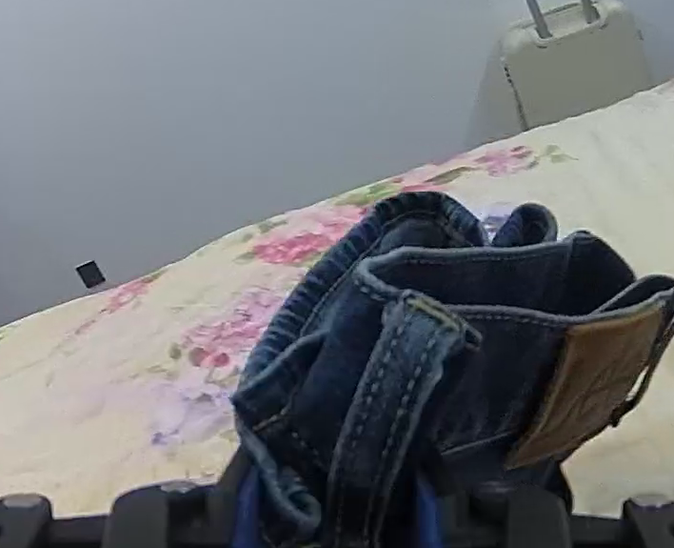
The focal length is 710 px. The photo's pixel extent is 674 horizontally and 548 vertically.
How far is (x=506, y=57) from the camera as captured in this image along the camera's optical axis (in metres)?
1.755

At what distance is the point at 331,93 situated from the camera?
2.009 m

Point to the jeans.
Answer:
(439,348)

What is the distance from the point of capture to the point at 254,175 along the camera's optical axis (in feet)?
7.038

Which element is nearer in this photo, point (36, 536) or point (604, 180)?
point (36, 536)

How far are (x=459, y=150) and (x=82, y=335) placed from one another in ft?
4.519

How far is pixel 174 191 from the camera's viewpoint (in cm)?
219.5

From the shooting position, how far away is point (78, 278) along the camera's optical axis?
238.3 cm

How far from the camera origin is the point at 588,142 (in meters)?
0.777

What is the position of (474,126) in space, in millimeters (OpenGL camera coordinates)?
(396, 426, -2007)

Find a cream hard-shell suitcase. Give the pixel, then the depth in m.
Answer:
(572, 43), 1.641 m

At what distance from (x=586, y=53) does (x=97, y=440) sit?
4.841ft

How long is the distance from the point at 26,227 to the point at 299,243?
174.5 cm

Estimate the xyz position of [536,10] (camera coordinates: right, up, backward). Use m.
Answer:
(0.501, 0.665, -1.666)

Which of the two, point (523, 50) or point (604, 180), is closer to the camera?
point (604, 180)

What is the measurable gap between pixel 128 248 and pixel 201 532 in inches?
91.21

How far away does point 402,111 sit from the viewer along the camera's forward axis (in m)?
2.012

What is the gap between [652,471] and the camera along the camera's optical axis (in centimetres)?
36.6

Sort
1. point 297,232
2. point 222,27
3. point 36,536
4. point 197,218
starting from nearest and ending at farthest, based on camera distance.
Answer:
point 36,536
point 297,232
point 222,27
point 197,218
